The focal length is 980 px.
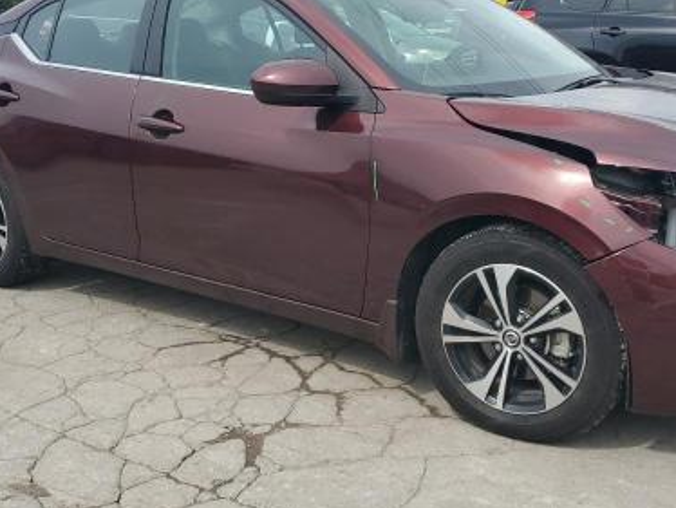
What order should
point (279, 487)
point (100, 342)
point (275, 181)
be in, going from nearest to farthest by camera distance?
point (279, 487)
point (275, 181)
point (100, 342)

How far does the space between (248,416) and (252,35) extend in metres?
1.51

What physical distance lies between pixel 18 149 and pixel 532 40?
8.05 ft

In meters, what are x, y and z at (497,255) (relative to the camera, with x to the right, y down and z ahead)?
(0.52, 0.01, 3.18)

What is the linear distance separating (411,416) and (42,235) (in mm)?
2229

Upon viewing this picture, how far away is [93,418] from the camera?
359 centimetres

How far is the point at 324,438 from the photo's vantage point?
336 cm

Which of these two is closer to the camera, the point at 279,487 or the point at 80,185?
the point at 279,487

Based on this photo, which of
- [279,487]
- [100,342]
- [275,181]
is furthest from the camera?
[100,342]

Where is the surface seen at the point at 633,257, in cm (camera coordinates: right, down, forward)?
(89, 1, 292)

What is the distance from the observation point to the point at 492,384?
3.29 m

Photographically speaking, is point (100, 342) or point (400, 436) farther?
point (100, 342)

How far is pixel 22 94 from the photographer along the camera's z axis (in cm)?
473

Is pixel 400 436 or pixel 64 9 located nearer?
pixel 400 436

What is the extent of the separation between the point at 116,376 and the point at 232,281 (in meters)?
0.60

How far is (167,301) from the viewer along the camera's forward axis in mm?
4915

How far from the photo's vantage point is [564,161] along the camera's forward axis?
3.09 meters

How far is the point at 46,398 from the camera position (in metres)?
3.78

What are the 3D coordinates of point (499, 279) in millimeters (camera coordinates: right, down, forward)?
(532, 83, 3196)

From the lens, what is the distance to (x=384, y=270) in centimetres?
349

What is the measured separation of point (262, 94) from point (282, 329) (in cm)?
132

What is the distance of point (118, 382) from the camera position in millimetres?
3911

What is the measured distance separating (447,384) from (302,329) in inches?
46.3
